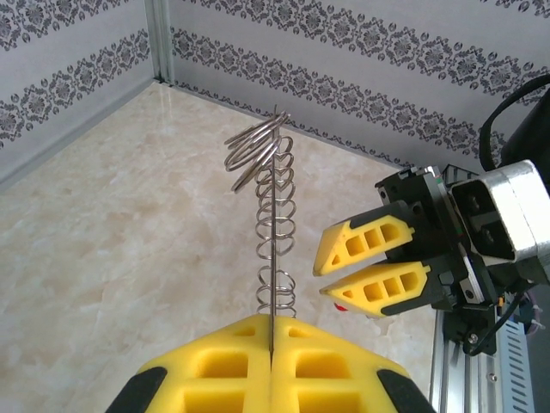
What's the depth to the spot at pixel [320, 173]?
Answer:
67.6 centimeters.
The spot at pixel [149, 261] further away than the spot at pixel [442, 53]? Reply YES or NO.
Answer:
NO.
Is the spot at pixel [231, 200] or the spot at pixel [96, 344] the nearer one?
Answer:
The spot at pixel [96, 344].
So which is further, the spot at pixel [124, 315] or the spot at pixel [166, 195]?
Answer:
The spot at pixel [166, 195].
